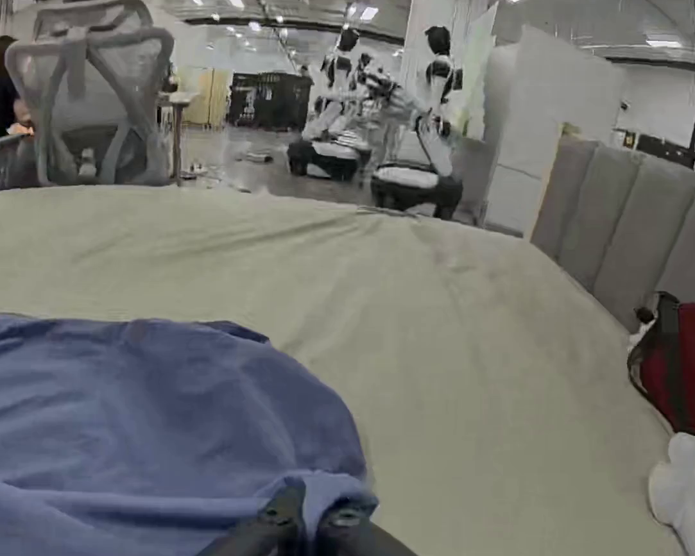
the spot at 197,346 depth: 28.2 centimeters
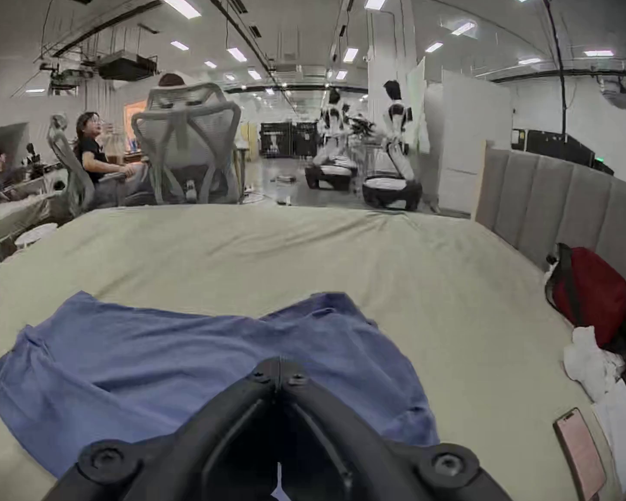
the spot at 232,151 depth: 110.3 centimeters
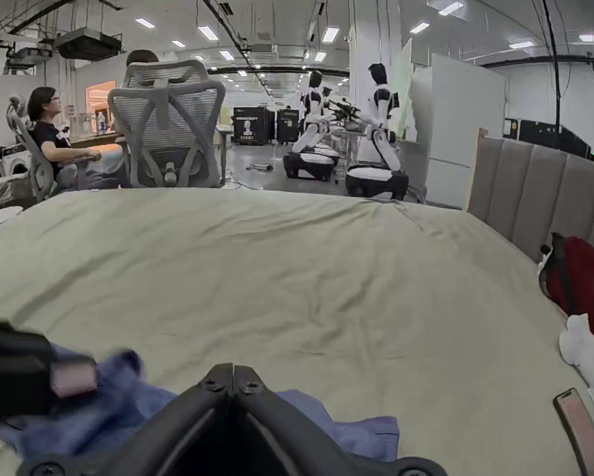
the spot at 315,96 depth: 327.7 centimeters
